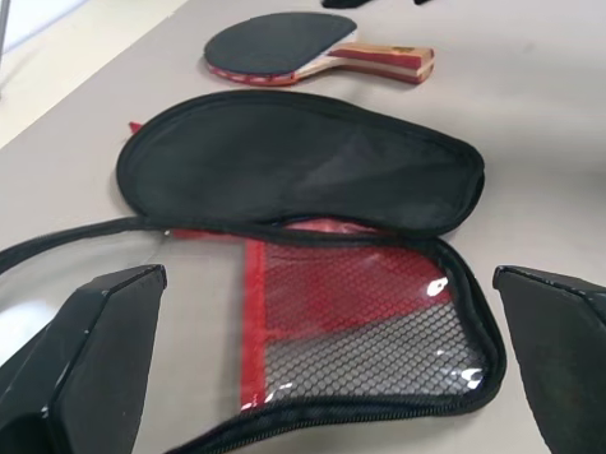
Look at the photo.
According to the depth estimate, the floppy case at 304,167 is 0.359 metres from the camera.
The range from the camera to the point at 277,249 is 0.303 metres.
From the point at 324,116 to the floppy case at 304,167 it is 0.073 metres.
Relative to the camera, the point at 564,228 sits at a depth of 0.280 metres.
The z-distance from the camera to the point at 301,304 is 0.268 metres.
